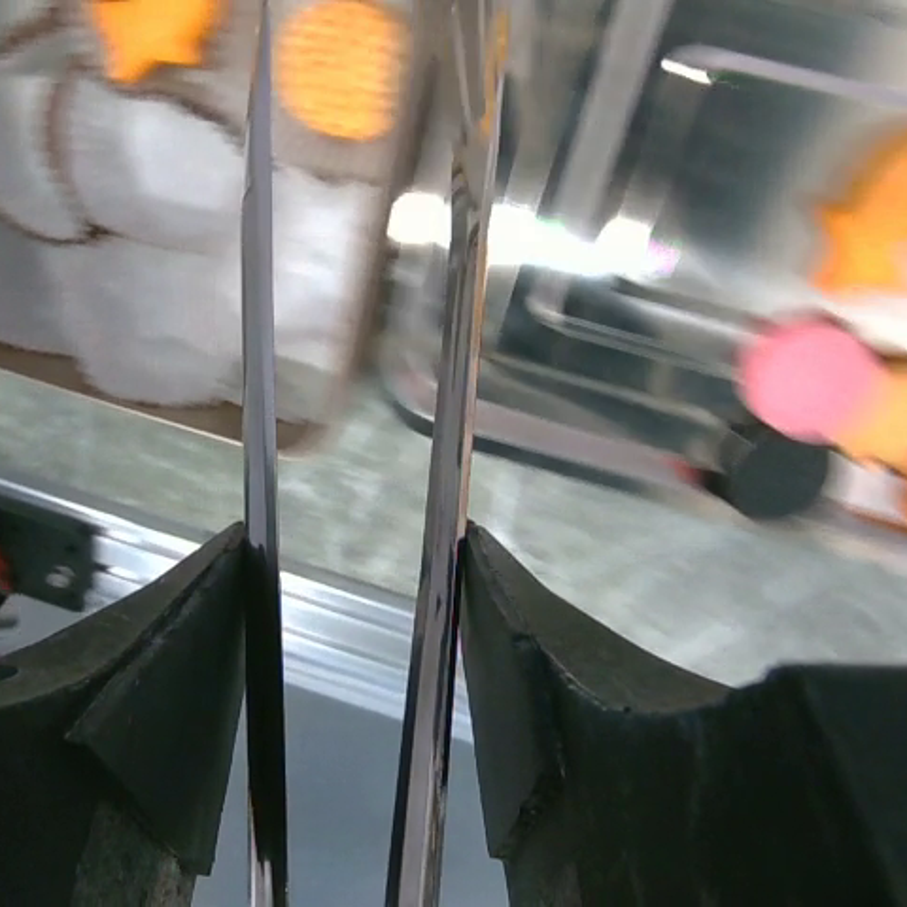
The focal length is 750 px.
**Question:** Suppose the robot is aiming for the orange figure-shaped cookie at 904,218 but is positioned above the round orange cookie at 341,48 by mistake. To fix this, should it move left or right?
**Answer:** Right

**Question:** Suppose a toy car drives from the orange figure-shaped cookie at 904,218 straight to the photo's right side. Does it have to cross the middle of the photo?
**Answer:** No

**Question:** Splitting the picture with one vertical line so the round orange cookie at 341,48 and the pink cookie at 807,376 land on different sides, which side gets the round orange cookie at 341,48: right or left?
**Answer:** Left

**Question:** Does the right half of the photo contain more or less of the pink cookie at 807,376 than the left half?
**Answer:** More

